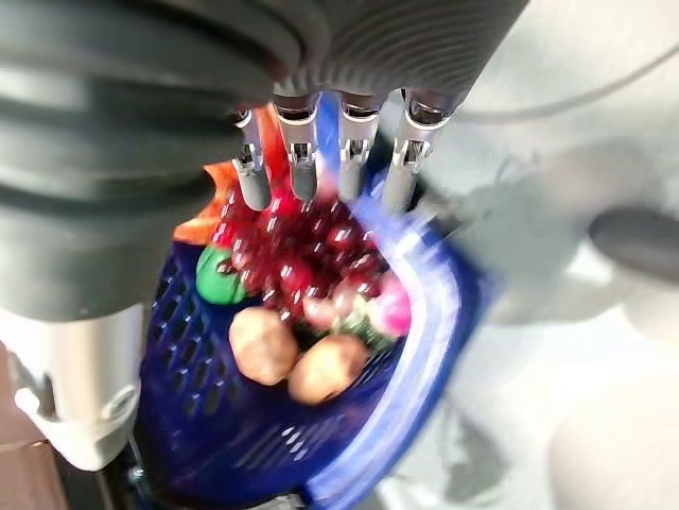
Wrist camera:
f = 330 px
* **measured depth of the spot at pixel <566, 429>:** 47 cm
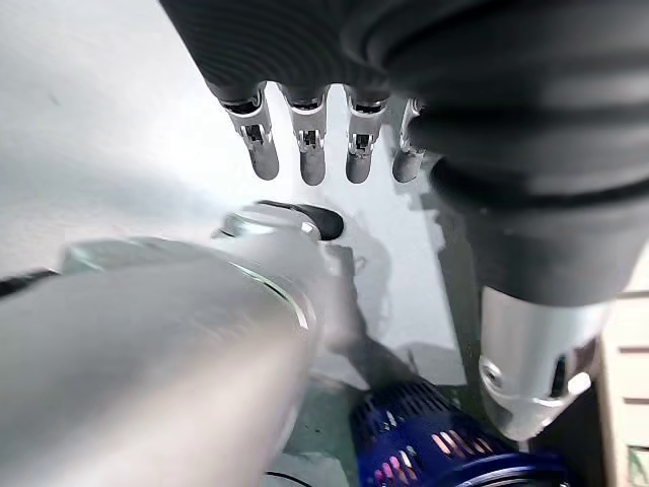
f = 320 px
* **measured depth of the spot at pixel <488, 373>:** 9 cm
